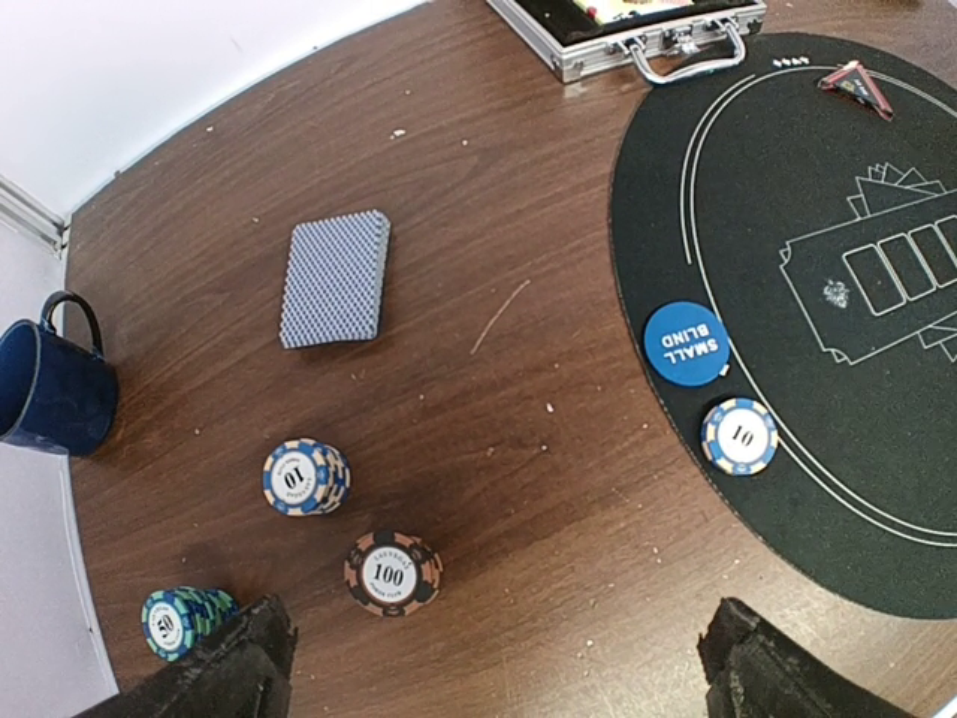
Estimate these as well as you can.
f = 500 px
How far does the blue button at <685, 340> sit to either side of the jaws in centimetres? 10.3 centimeters to the right
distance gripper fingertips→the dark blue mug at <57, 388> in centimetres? 33.8 centimeters
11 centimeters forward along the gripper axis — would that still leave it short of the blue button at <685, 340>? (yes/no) Yes
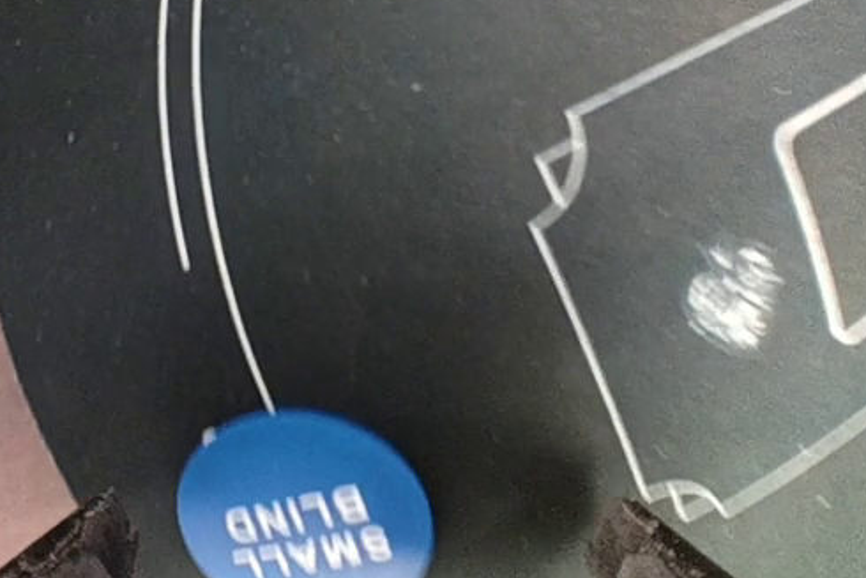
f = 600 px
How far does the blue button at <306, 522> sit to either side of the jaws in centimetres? 1.0 centimeters to the left
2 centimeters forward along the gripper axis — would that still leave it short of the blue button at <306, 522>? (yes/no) No
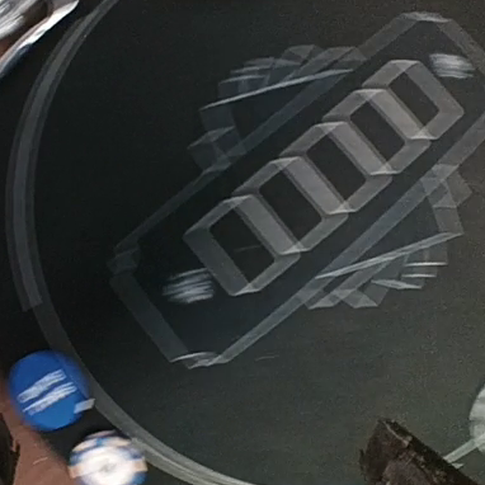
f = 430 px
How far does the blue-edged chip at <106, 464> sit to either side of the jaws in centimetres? 4.7 centimeters to the left
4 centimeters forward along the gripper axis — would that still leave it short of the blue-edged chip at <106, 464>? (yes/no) Yes
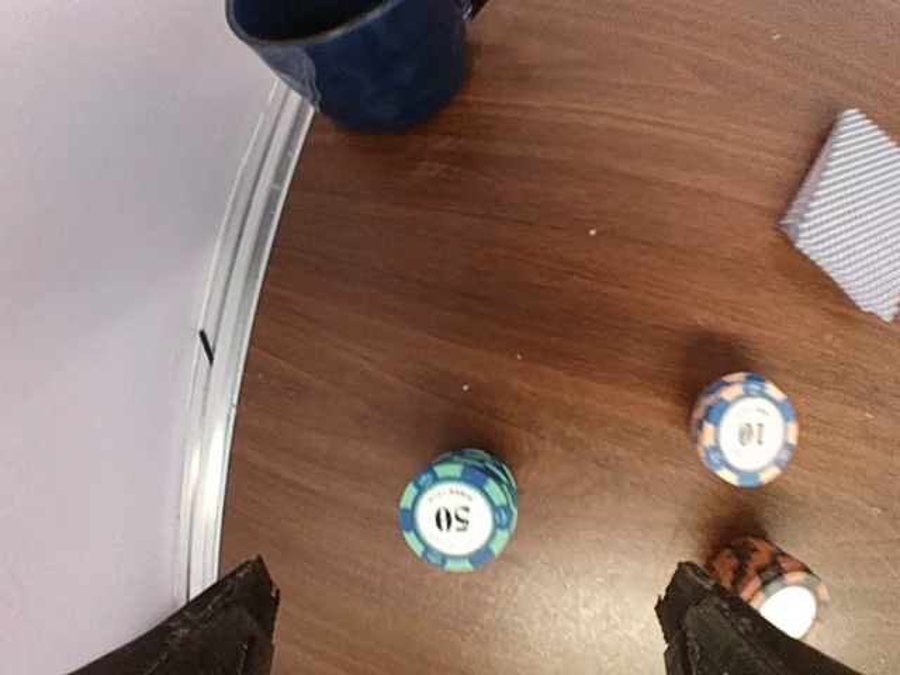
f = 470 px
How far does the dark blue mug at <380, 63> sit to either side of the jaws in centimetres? 3.3 centimeters to the left
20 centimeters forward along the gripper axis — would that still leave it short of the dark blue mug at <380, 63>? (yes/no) No
